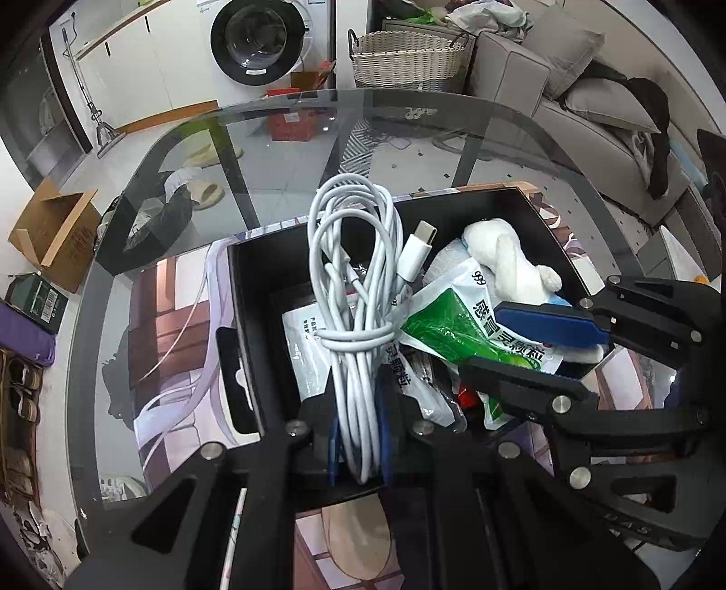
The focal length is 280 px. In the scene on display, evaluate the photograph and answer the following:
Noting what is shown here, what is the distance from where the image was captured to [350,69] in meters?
0.890

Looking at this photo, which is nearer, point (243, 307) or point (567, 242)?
point (243, 307)

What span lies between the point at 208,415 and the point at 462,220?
0.662 ft

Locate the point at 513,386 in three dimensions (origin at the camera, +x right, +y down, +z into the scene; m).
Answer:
(0.057, 0.032, 0.089)

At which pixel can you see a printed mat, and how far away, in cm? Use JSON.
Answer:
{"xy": [177, 318], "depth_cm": 17.6}

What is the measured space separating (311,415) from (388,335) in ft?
0.127

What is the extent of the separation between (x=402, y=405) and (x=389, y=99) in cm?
44.6

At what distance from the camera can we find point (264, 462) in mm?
62

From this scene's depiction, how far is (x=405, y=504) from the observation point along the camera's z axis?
0.432 ft

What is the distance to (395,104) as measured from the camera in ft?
1.172

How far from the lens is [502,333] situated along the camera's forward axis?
12.1 centimetres

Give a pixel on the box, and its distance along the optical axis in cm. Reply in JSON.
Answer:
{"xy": [532, 216], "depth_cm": 14.1}

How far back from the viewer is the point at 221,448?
0.213 ft

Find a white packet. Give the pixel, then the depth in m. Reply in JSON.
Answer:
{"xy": [309, 345], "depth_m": 0.137}

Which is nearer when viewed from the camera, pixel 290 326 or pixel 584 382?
pixel 290 326

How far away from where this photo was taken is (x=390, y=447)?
7.2cm

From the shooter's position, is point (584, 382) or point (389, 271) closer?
point (389, 271)

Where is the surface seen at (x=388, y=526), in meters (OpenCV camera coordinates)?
(0.016, 0.133, 0.125)

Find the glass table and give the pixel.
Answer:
(454, 132)

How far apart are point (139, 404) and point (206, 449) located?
14.7cm

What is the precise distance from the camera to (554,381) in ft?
0.257

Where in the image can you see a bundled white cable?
[359,282]
